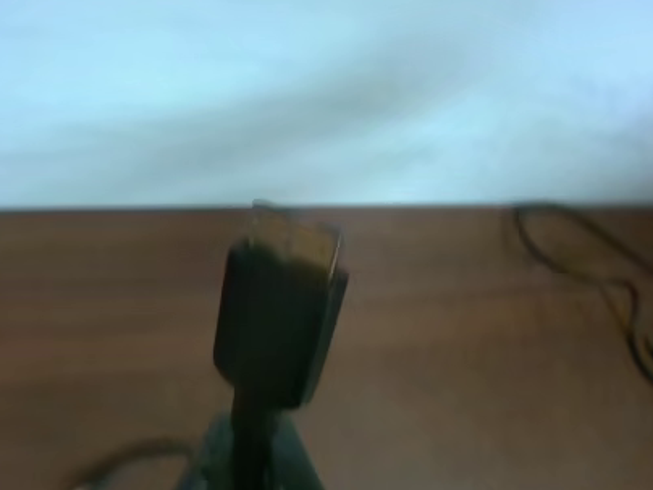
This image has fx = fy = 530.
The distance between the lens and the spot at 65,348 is 40.6 cm.
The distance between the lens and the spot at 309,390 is 8.2 cm.
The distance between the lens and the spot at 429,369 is 52.3 cm.
